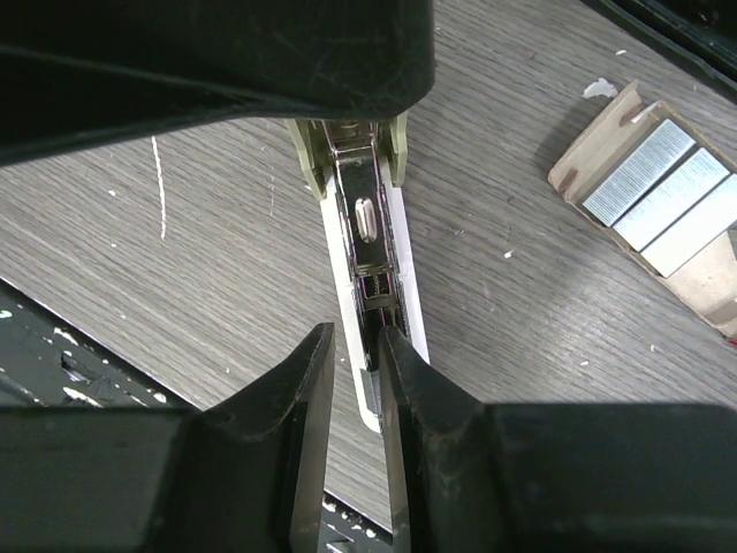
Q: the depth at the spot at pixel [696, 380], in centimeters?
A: Maybe 16.0 cm.
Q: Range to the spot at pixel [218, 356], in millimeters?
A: 199 mm or so.
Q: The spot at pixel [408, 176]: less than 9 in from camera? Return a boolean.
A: true
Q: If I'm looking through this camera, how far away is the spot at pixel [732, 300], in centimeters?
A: Roughly 15.2 cm from the viewpoint.
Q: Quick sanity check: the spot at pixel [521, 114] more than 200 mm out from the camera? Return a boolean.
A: false
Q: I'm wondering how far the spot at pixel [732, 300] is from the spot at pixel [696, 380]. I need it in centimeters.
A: I get 3.1 cm.
